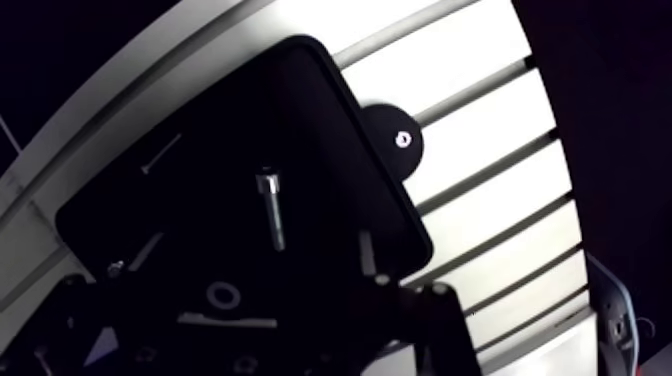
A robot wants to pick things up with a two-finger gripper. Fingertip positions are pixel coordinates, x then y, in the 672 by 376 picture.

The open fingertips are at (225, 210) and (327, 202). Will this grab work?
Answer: Yes

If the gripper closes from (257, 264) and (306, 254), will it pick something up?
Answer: No

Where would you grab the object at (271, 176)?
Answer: [[247, 210], [302, 206]]

